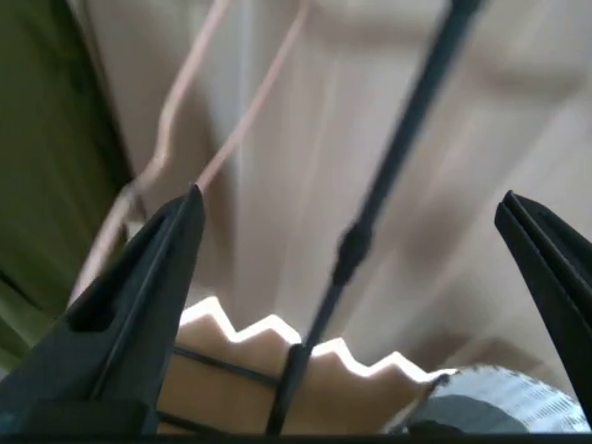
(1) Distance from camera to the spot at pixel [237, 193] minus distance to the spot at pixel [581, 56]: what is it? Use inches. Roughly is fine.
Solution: 11
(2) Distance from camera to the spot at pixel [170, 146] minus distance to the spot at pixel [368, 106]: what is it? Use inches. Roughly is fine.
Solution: 5
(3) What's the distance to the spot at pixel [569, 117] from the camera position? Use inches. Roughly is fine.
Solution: 20
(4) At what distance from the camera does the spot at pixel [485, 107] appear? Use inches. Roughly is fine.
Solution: 20
